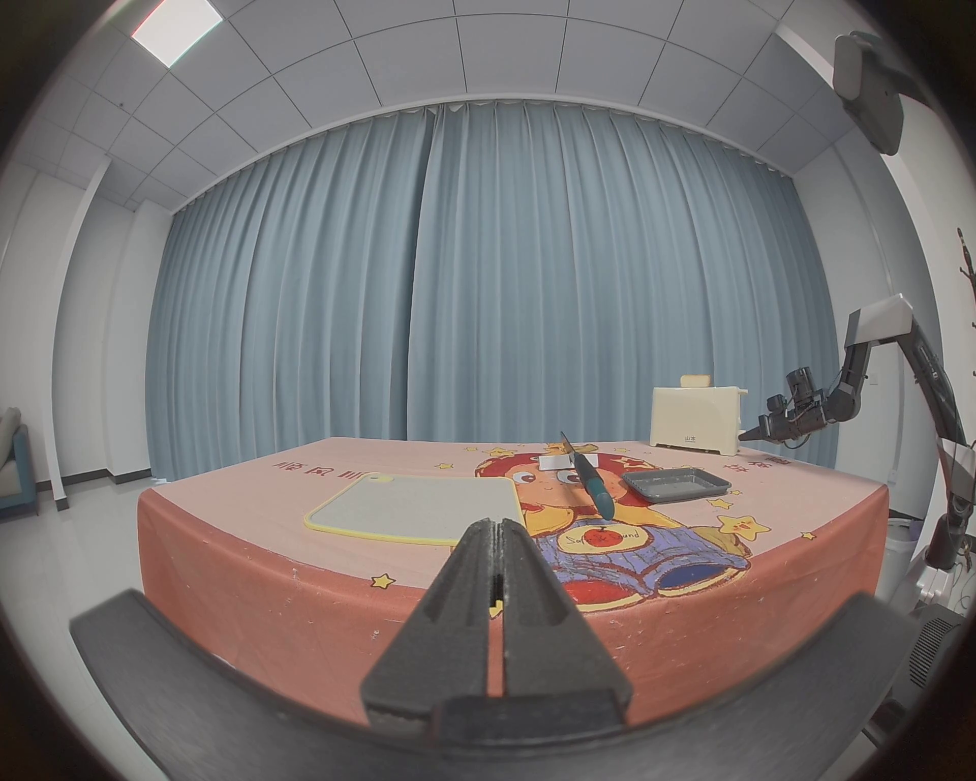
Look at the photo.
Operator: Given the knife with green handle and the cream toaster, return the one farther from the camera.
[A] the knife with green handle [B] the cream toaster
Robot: B
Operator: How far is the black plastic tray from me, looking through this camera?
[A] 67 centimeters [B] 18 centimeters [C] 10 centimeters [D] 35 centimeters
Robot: D
